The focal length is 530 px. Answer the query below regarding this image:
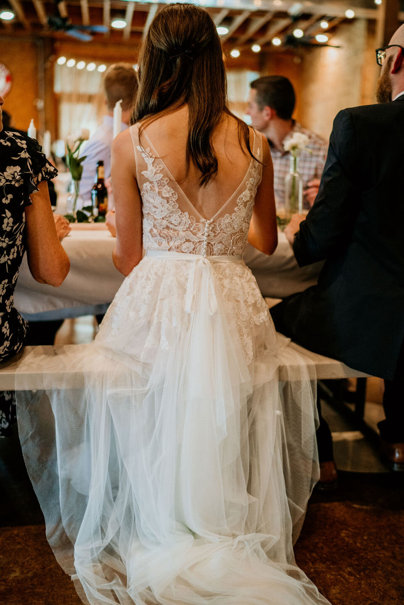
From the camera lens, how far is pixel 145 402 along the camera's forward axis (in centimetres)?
143

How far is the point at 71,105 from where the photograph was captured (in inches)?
385

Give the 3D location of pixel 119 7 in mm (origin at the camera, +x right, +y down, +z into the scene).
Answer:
(-1207, -4339, 7810)

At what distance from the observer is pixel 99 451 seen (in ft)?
4.71

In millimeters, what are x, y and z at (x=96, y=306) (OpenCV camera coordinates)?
(-502, 19, 2543)

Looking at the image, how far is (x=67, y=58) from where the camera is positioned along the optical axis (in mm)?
9532

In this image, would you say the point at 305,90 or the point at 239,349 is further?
the point at 305,90

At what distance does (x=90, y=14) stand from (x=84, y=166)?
21.9ft

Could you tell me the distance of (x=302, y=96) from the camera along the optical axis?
32.4ft

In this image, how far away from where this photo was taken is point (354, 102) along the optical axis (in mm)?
7842

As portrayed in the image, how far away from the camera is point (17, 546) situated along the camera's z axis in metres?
1.60

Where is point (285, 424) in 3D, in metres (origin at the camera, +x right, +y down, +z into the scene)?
(0.25, 0.37, 1.63)

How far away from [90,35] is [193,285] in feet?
25.8

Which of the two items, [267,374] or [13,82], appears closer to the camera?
[267,374]

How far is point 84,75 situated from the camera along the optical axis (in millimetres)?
9736

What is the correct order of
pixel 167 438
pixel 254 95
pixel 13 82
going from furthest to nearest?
pixel 13 82 > pixel 254 95 > pixel 167 438

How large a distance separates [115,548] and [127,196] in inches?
38.2

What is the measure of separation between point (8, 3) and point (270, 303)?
23.1ft

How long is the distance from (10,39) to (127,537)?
9.74 m

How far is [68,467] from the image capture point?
146cm

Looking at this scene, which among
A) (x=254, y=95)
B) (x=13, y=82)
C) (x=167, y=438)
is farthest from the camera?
(x=13, y=82)

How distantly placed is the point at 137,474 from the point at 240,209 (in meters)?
0.78

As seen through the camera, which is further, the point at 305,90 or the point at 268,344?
the point at 305,90
